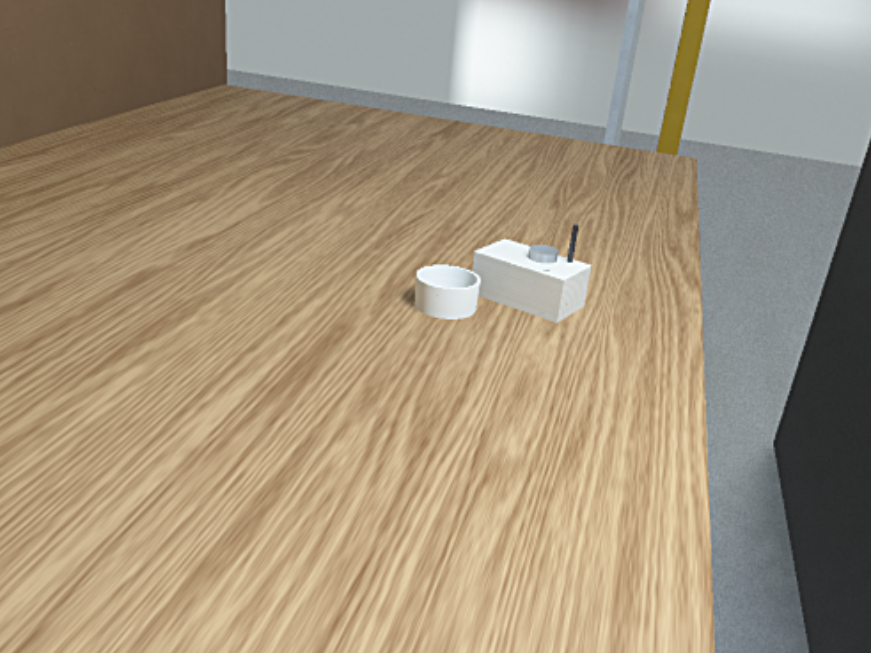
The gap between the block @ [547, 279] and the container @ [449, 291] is 0.020 m.
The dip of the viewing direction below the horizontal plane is 24°.
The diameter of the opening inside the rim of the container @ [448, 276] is 0.064 m.
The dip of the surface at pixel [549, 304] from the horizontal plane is 89°.
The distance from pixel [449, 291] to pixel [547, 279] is 0.106 m.
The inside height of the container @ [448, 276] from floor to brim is 0.030 m.
